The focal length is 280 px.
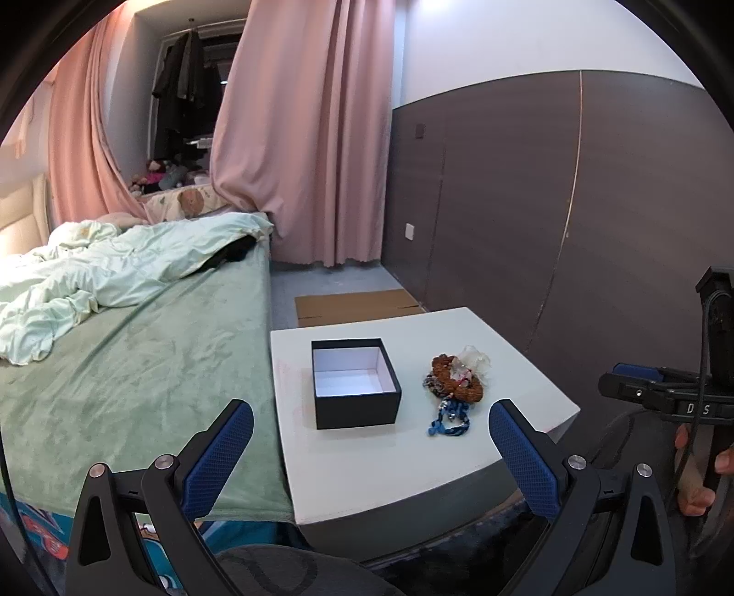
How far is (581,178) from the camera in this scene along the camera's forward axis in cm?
56.2

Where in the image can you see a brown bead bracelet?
(467, 394)

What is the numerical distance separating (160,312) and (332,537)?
1.978 feet

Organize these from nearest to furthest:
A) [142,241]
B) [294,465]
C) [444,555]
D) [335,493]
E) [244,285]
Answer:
[335,493] → [294,465] → [444,555] → [244,285] → [142,241]

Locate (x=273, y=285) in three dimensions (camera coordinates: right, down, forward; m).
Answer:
(-0.616, -0.212, 1.733)

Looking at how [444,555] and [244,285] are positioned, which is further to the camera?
[244,285]

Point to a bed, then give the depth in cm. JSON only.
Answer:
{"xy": [129, 349], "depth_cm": 41.3}

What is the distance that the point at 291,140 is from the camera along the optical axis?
143.6 cm

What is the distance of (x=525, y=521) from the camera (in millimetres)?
547

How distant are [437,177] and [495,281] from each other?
2.123 ft

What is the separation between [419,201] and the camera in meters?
1.487

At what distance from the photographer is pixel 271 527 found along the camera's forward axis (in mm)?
235

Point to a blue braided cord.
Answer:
(447, 420)

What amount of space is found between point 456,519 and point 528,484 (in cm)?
49.8

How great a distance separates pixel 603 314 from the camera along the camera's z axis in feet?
1.892

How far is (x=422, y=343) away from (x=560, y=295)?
539 millimetres

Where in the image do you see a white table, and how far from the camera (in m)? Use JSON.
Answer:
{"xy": [390, 454], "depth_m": 0.313}

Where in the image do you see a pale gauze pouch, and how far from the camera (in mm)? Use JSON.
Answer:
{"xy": [475, 358], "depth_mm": 414}

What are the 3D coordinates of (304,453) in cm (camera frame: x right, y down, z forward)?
(-7.7, 16.0, 30.4)

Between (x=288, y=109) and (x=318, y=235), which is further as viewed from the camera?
(x=318, y=235)

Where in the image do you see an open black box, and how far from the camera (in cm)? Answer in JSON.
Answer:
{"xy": [353, 383], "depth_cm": 41.6}

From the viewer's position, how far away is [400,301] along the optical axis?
165.3 centimetres

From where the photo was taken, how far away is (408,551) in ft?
1.659
